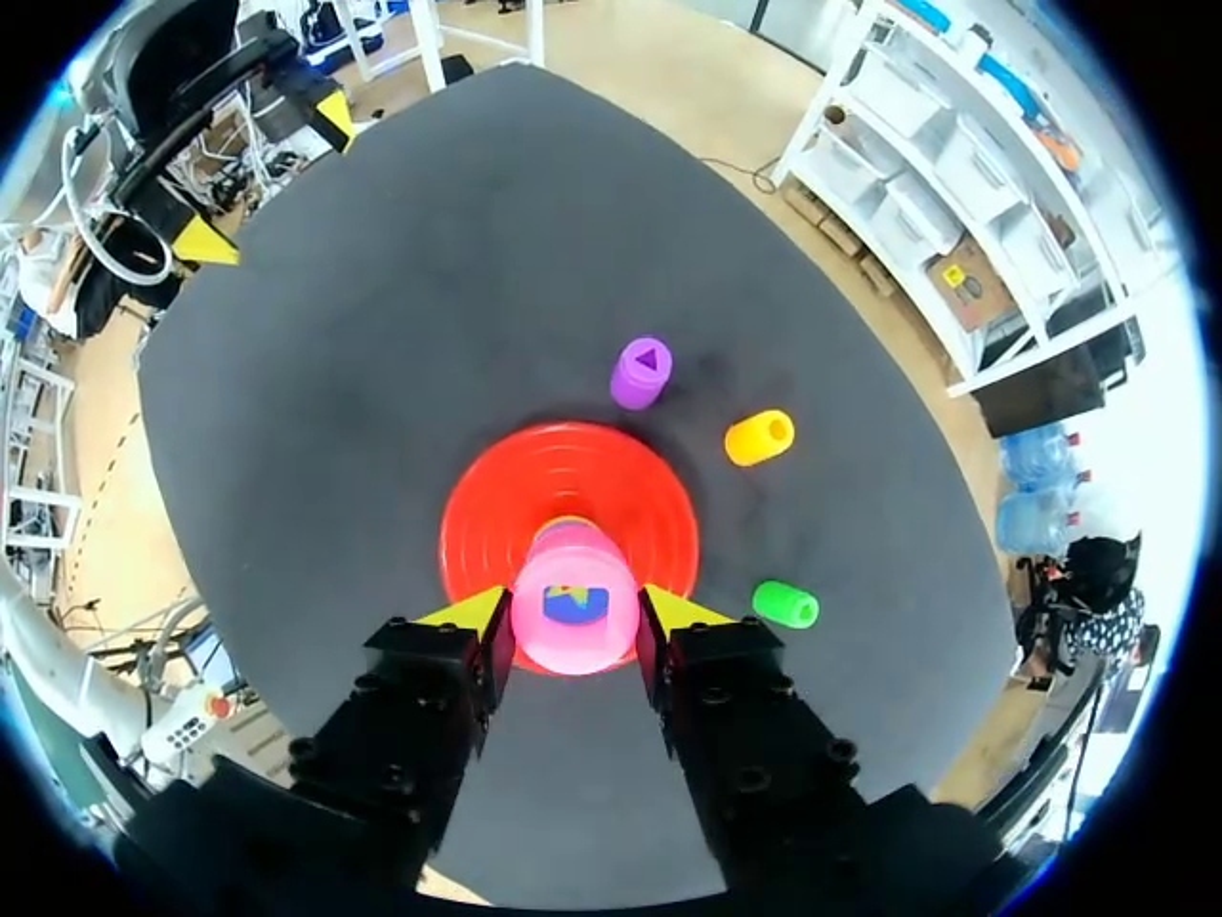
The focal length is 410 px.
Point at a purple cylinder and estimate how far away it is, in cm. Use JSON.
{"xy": [642, 367], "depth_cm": 23.8}
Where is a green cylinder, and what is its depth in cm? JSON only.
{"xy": [783, 602], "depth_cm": 23.5}
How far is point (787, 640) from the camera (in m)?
0.262
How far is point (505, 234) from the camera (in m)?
0.305
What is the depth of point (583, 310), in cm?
29.6
